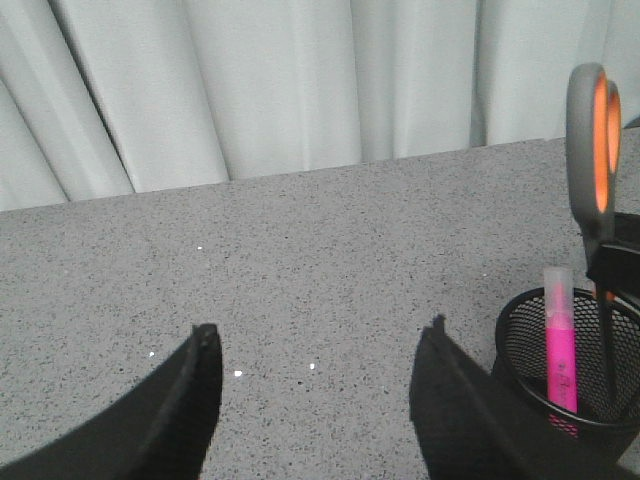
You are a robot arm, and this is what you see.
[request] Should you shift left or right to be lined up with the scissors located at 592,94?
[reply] right
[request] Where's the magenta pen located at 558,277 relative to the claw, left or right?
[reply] right
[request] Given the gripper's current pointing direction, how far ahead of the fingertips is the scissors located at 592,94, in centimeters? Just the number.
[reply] 11.3
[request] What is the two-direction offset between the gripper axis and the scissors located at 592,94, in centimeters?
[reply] right 11.5, up 4.8
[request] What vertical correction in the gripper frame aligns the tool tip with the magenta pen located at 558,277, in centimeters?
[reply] down 5.8
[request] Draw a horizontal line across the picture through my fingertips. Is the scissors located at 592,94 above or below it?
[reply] Above
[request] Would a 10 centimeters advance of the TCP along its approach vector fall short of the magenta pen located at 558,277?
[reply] Yes
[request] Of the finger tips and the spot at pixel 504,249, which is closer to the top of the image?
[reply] The spot at pixel 504,249
